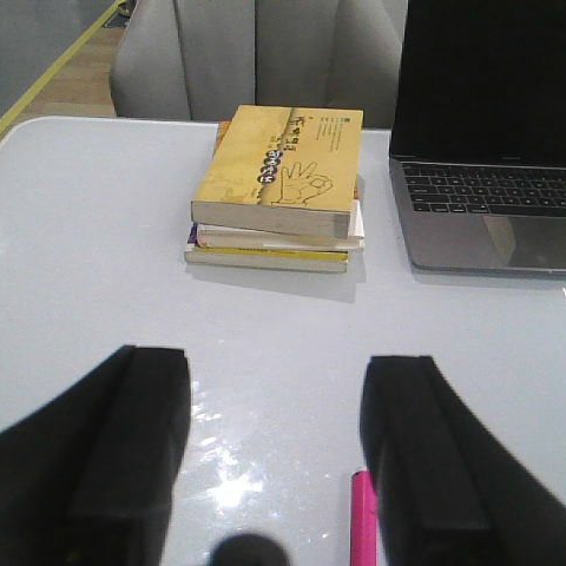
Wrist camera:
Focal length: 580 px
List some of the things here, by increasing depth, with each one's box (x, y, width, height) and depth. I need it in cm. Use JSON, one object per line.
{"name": "pink marker", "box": [350, 470, 27, 96], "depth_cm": 34.4}
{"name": "yellow book", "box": [191, 105, 171, 133], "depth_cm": 56.3}
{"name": "gray chair", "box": [111, 0, 296, 127], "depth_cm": 96.6}

